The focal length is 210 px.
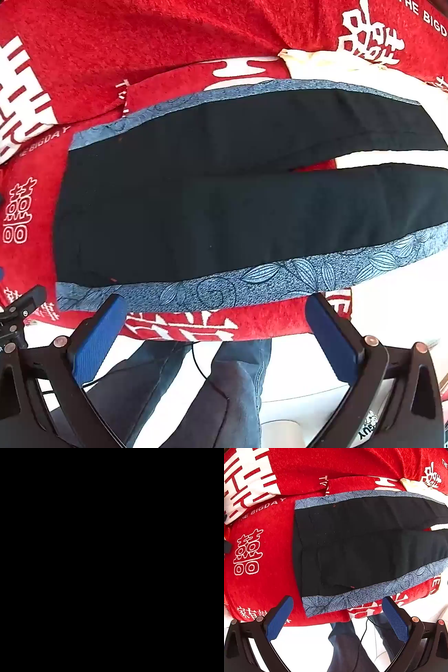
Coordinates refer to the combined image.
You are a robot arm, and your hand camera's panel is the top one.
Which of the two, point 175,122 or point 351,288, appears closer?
point 351,288

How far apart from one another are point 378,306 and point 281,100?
350mm

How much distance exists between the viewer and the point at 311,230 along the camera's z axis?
239mm

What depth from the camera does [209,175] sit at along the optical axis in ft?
0.922

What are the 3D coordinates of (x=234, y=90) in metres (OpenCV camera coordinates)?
(0.019, -0.230, 0.315)

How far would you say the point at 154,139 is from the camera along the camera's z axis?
1.042ft

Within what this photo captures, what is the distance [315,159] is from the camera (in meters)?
0.264

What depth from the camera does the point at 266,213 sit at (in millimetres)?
244

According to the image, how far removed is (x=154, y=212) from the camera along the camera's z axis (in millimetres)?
267

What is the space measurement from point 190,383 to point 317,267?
0.886m

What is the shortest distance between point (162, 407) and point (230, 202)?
112.8 cm

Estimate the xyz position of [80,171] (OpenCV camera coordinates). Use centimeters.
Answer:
(-27.2, -10.4, 33.2)

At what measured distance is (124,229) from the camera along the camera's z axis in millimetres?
280

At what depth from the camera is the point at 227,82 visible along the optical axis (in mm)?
333

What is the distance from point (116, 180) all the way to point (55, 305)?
302 mm

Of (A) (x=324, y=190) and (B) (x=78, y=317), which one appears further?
(B) (x=78, y=317)

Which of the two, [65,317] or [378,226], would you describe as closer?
[378,226]
